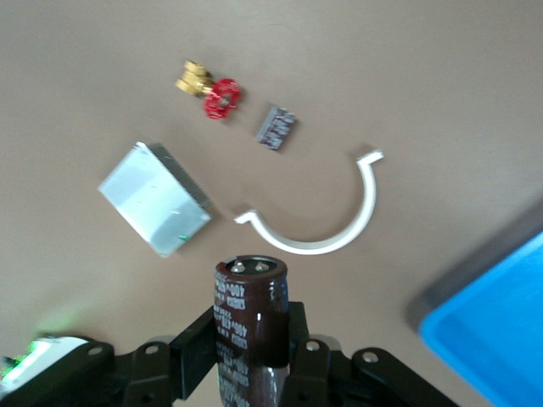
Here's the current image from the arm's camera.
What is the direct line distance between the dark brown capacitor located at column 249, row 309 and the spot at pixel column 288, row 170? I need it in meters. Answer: About 0.319 meters apart.
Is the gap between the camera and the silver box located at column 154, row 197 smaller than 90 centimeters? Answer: yes
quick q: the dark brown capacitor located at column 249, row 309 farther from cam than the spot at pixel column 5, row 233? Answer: no
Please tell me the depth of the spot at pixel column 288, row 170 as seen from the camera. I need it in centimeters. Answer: 42.7 centimeters or so.
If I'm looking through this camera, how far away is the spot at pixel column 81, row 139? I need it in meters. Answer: About 0.469 meters from the camera.
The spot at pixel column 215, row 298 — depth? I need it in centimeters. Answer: Somewhere near 13.3 centimeters.
